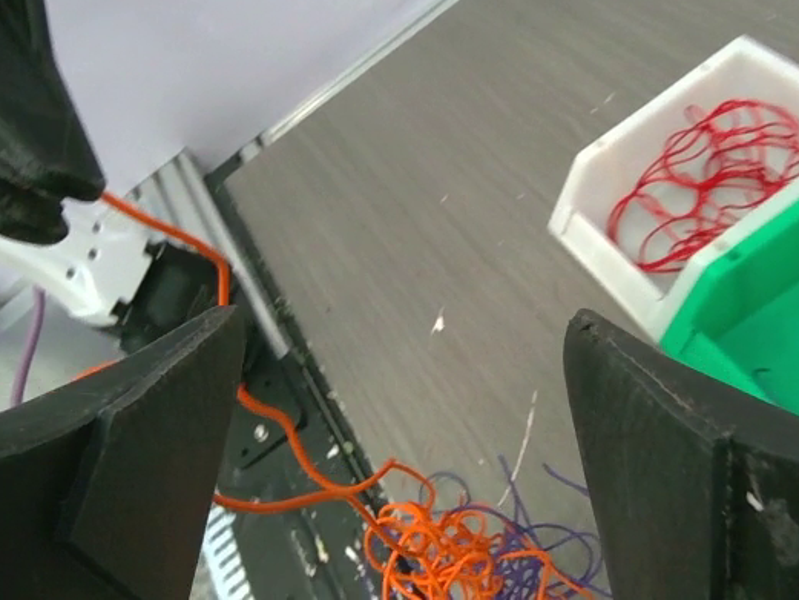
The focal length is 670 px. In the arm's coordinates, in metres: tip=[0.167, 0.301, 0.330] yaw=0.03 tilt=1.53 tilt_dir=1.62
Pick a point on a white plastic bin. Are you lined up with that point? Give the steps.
White plastic bin: pixel (747, 71)
Spot straight below the gripper: (616, 576)
Error right in the image ≈ 0.154 m
Error up in the image ≈ 0.286 m
Image right, in the arm's axes = (cos(yaw), sin(yaw)) = (cos(0.03), sin(0.03)) = (1.000, 0.030)
Image up, in the arm's axes = (-sin(yaw), cos(yaw)) = (-0.030, 1.000)
Move = error right × image right + error up × image up = 0.154 × (1.000, 0.030) + 0.286 × (-0.030, 1.000) = (0.145, 0.291) m
Target = tip + move = (0.167, 0.301) + (0.145, 0.291) = (0.312, 0.592) m
Distance to move = √(0.145² + 0.291²) = 0.325 m
Lined up (within 0.02 m)? 0.325 ≥ 0.02, so no
